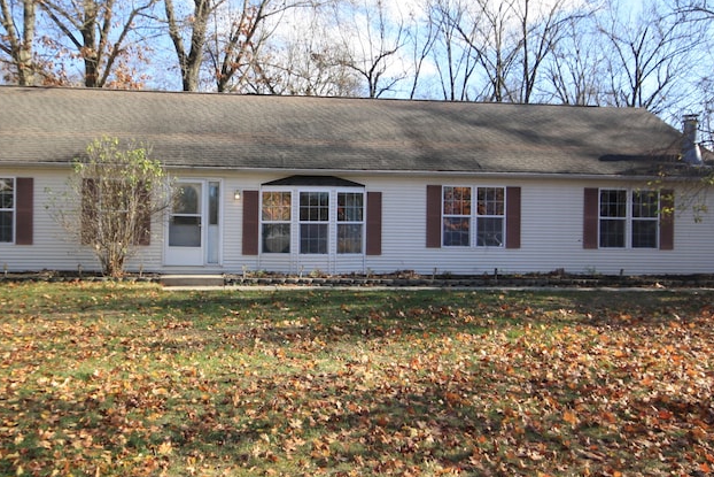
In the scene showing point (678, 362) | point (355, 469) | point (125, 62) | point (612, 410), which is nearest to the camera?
point (355, 469)

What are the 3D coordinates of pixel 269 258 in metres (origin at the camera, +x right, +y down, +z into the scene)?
(-2.07, 0.45, 16.38)

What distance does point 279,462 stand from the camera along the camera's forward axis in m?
5.17

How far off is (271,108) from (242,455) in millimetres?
15575

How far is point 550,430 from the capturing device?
6.19 meters

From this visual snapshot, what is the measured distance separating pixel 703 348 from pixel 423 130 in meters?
10.9

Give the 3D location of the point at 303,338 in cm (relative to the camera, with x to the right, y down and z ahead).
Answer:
(-71, 131, 927)

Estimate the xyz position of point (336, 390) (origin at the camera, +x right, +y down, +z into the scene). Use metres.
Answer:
(-0.21, 1.47, 6.90)

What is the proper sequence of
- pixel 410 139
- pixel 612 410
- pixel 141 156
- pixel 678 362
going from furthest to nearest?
pixel 410 139
pixel 141 156
pixel 678 362
pixel 612 410

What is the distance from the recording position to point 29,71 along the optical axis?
83.7 ft

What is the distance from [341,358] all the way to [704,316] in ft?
22.6

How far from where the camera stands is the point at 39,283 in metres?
14.0

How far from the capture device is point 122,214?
46.7 ft

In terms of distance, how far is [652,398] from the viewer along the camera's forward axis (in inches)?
280

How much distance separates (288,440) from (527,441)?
193 centimetres

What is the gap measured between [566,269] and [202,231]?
348 inches

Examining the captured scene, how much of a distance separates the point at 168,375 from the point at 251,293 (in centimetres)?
593

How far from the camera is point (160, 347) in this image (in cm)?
844

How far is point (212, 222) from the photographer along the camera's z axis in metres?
16.3

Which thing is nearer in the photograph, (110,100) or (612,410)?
(612,410)

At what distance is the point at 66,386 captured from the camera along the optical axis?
6.59 meters

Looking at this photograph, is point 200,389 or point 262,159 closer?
point 200,389
